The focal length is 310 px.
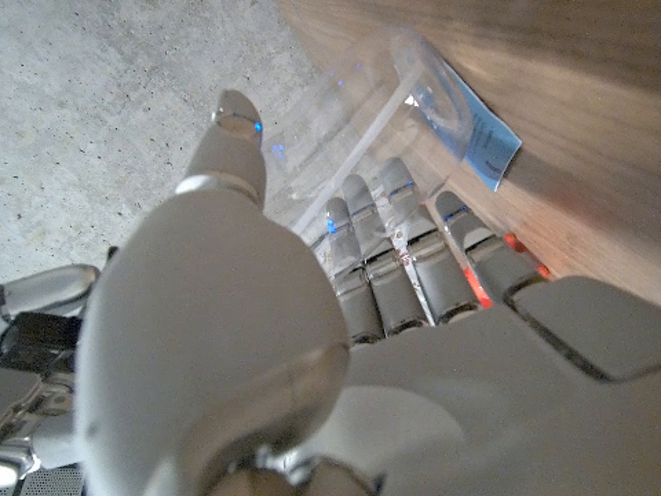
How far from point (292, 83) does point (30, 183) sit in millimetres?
612

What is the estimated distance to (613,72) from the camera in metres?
0.079

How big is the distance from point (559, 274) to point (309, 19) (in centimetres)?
40.8

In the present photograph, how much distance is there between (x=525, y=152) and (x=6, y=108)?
0.886m

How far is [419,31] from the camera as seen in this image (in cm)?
16.4

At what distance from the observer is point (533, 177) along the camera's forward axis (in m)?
0.149

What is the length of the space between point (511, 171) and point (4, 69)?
2.799 ft

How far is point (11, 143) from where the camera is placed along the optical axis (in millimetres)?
666

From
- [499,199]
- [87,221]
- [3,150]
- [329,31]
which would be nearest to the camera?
[499,199]

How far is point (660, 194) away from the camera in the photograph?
89 millimetres

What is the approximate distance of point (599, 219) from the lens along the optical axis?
12.3 centimetres

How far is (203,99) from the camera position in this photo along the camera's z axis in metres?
0.714

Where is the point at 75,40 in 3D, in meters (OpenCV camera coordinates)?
(-0.467, -0.350, 0.603)

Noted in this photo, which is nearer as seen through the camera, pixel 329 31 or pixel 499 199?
pixel 499 199

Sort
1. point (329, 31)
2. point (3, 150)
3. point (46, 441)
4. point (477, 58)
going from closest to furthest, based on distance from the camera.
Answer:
1. point (477, 58)
2. point (46, 441)
3. point (329, 31)
4. point (3, 150)

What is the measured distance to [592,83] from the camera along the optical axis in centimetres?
8.7

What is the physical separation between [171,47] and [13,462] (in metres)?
0.692

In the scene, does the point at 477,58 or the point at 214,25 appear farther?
the point at 214,25

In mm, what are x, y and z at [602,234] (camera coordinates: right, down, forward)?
(120, -5, 128)

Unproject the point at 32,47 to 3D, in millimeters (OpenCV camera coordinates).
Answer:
(-533, -330, 594)

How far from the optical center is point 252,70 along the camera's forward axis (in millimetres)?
708

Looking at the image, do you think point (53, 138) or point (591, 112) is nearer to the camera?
point (591, 112)

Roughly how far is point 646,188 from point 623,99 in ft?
0.098
